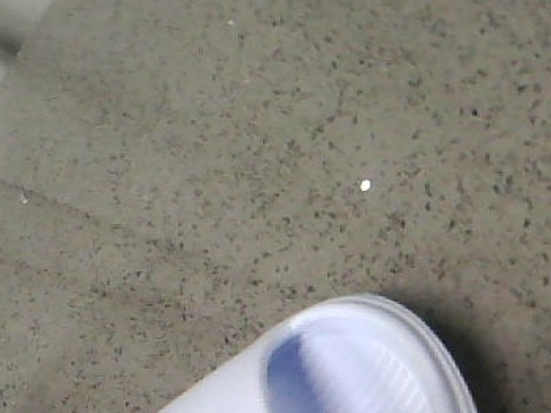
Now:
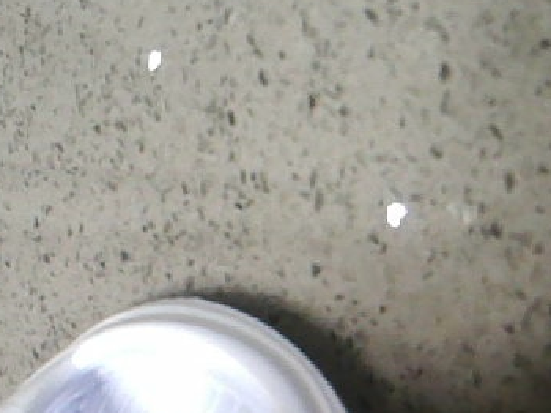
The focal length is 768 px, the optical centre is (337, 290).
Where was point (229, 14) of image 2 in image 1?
[417, 169]
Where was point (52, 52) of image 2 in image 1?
[301, 166]
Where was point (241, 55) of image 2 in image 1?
[418, 192]
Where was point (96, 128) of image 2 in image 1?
[316, 213]
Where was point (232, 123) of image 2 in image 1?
[402, 225]
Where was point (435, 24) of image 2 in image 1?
[526, 199]
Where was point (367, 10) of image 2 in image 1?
[494, 184]
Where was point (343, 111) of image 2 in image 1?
[468, 231]
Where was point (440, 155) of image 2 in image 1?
[513, 262]
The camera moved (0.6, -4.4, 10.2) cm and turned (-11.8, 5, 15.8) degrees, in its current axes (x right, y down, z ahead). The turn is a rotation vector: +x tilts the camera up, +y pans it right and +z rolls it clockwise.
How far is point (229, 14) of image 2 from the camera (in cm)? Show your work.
Match in image 1: (417, 169)
Lens distortion: small
With the camera's turn undone = (417, 169) rotated by (11.8, -5, -15.8) degrees = (293, -8)
Shift in x = 293 - 229 = 64 px
Pixels from centre = 293 - 337 = -44 px
Depth = (focal length × move right - pixels from centre × move ahead) / shift = (768 × 0.6 - (-44) × 10.2) / 64 = (460.8 - (-448.8)) / 64 = 909.6 / 64 = 14.2 cm
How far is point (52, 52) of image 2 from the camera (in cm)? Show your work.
Match in image 1: (301, 166)
Lens distortion: small
With the camera's turn undone = (301, 166) rotated by (11.8, -5, -15.8) degrees = (173, 21)
Shift in x = 173 - 52 = 121 px
Pixels from centre = 173 - 337 = -164 px
Depth = (focal length × move right - pixels from centre × move ahead) / shift = (768 × 0.6 - (-164) × 10.2) / 121 = (460.8 - (-1672.8)) / 121 = 2133.6 / 121 = 17.6 cm
